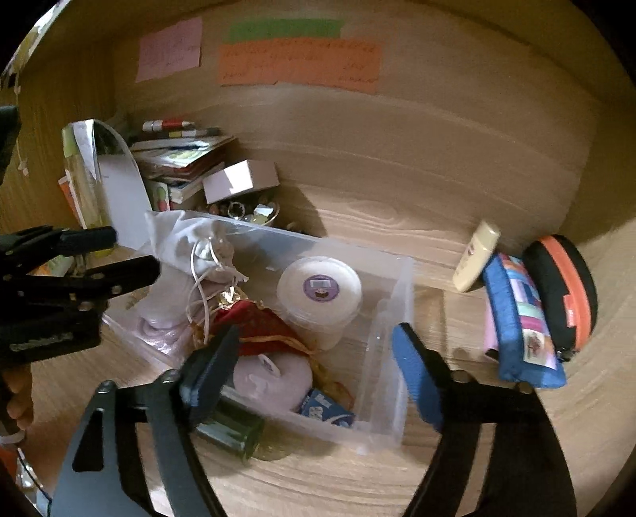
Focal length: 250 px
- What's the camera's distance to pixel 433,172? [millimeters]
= 258
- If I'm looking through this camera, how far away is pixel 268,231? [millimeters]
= 236
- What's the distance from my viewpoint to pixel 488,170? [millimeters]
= 228
